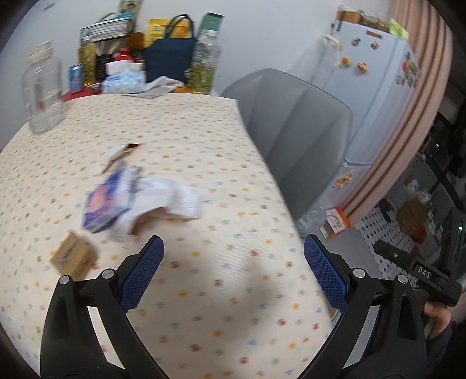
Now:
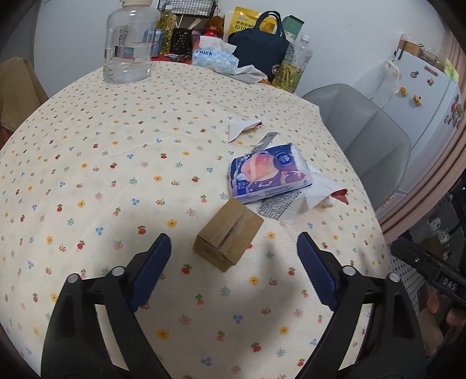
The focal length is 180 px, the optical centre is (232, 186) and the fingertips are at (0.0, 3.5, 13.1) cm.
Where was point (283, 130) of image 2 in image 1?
[168, 141]
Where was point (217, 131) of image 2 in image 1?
[94, 165]
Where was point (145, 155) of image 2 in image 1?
[43, 203]
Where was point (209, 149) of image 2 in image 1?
[83, 186]
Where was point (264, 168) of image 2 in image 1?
[100, 199]
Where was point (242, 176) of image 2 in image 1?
[88, 209]
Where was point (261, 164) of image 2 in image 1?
[99, 195]
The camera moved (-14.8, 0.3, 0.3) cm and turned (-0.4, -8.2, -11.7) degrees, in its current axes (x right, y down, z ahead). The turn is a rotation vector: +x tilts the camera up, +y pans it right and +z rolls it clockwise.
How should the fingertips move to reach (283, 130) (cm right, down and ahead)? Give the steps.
Same point in image 1: (168, 141)
Lens distortion: too large to triangulate
Estimated depth ≈ 30.9 cm
Right of the camera ≈ 9.3 cm
Down from the camera ≈ -10.3 cm
Offset = (right, down, depth) - fingertips = (9.3, -10.3, 30.9) - (0.0, 3.5, 13.1) = (9.3, -13.8, 17.8) cm
Between the fingers? no
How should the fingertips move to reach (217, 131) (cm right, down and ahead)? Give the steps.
Same point in image 1: (94, 165)
Lens distortion: too large to triangulate
Estimated depth ≈ 23.8 cm
Right of the camera ≈ -2.2 cm
Down from the camera ≈ -7.6 cm
Offset = (right, down, depth) - fingertips = (-2.2, -7.6, 23.8) - (0.0, 3.5, 13.1) = (-2.2, -11.1, 10.7) cm
Between the fingers? no
